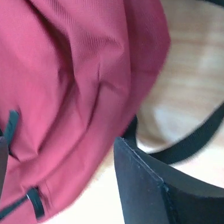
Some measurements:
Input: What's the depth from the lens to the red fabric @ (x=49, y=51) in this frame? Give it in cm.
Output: 18.2 cm
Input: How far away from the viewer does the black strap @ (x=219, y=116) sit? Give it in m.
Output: 0.203 m
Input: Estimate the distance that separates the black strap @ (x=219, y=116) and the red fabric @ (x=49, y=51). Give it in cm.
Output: 13.8 cm
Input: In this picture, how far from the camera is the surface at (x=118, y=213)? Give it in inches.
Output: 10.2 in
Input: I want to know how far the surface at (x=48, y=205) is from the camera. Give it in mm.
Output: 246 mm
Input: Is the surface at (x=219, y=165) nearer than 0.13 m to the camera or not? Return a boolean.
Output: false
